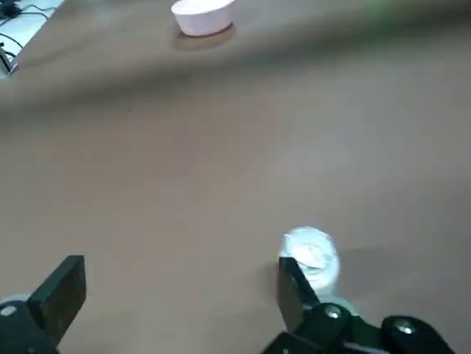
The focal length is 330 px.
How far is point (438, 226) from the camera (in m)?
0.238
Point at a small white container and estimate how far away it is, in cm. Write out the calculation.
Pixel: (204, 16)
Endpoints: (176, 19), (232, 8)
Size in pixels = √((232 - 176)² + (19 - 8)²) = 57 px
Actual size ≈ 10.1 cm
Depth = focal length × actual size / size in pixels = 330 × 10.1 / 57 = 58.5 cm
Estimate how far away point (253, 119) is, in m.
0.381
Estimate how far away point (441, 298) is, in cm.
20.2
